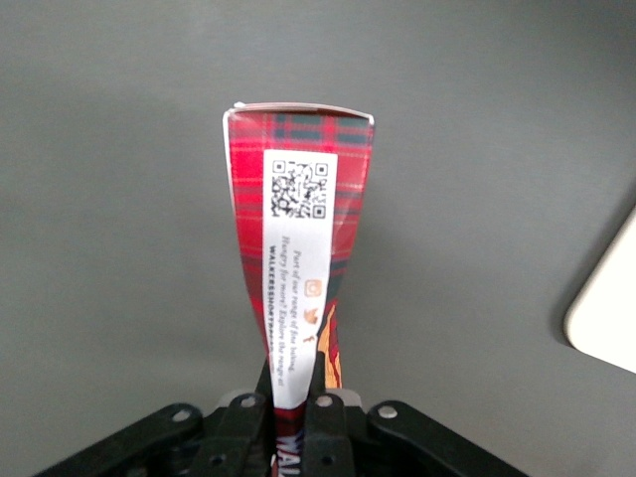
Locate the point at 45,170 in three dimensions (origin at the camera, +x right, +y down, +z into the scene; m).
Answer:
(-0.216, -0.058, 0.300)

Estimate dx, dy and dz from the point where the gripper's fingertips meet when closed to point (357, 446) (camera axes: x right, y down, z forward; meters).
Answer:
(0.022, 0.004, -0.058)

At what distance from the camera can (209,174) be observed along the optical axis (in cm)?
31.1

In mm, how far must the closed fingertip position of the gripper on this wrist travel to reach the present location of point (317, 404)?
51

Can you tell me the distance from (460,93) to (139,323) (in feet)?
1.104

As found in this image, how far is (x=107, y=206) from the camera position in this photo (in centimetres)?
31.2

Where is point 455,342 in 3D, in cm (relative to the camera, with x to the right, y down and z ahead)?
(13.1, 9.6, 37.4)

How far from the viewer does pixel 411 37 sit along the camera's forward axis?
294 mm

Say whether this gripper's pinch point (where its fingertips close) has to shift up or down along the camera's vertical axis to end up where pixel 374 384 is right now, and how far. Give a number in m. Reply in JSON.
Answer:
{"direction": "down", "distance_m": 0.086}

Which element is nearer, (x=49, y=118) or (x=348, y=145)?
(x=348, y=145)

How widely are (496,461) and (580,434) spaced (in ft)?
1.447

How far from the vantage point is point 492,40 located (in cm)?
29.9

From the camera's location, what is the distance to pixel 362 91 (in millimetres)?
302

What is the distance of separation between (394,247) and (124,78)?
25.3 cm

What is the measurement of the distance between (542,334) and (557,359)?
0.037 metres

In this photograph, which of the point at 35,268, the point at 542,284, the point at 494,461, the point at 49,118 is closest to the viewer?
the point at 494,461

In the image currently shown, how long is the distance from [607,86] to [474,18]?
128mm

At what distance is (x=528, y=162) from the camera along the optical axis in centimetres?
32.9

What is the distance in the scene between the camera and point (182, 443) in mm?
103

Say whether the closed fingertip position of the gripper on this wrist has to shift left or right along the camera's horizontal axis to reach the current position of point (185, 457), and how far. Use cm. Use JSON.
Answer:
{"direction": "left", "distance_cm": 2.5}

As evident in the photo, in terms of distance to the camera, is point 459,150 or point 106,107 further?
point 459,150

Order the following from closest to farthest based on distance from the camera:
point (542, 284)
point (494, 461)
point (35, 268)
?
point (494, 461), point (35, 268), point (542, 284)

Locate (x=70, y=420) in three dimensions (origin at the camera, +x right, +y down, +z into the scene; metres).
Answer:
(-0.240, 0.169, 0.366)

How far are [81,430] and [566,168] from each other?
510mm

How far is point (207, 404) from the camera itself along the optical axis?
0.372 metres

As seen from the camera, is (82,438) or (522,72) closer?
(522,72)

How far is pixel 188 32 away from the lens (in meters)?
0.281
